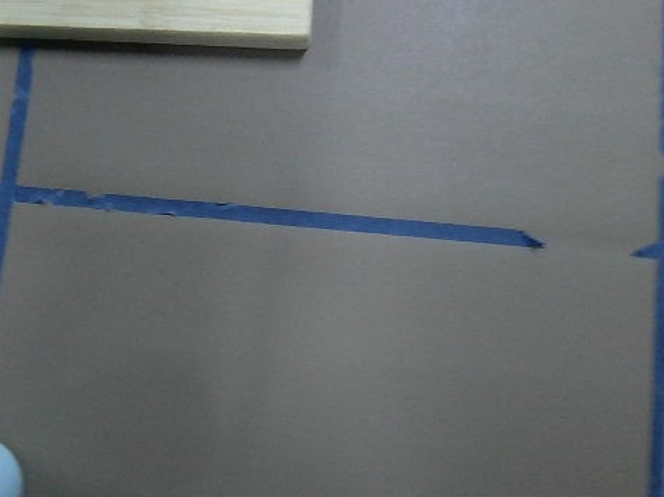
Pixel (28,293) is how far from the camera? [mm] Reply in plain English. 370 millimetres, roughly.
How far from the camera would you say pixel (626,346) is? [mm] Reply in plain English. 389 millimetres or so.
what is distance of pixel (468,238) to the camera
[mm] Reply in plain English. Around 390 millimetres.
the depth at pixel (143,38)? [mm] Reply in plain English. Roughly 384 millimetres from the viewpoint.
